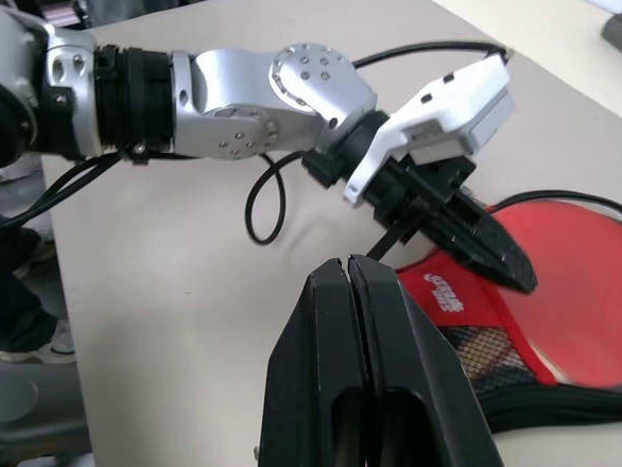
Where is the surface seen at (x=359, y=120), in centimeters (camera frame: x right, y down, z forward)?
(2.8, -6.6, 24.6)

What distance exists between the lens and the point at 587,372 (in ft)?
0.941

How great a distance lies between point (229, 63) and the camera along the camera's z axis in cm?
23.3

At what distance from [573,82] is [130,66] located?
50.4 centimetres

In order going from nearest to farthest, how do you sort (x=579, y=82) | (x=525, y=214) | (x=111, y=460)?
(x=111, y=460) < (x=525, y=214) < (x=579, y=82)

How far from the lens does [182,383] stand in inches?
11.68

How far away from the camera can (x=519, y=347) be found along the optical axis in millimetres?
288

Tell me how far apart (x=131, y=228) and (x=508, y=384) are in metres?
0.328

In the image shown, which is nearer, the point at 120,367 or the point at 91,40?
the point at 91,40

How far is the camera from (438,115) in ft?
0.623

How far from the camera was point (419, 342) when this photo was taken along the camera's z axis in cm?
6.8

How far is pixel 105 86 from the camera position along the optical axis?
0.216m

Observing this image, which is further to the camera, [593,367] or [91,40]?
[593,367]

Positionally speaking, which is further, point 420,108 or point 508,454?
point 508,454

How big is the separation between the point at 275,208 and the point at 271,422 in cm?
32.8

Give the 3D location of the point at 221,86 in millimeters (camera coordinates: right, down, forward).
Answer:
(-49, -81, 229)

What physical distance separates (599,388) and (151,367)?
1.026 feet

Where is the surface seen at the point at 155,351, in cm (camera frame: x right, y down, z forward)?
(-11.7, 8.9, 31.1)

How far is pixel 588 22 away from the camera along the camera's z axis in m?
0.582

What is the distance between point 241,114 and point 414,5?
504mm

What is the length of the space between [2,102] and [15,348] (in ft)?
3.567

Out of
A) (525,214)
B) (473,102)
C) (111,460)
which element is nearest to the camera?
(473,102)

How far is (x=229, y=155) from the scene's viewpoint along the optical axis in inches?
10.10
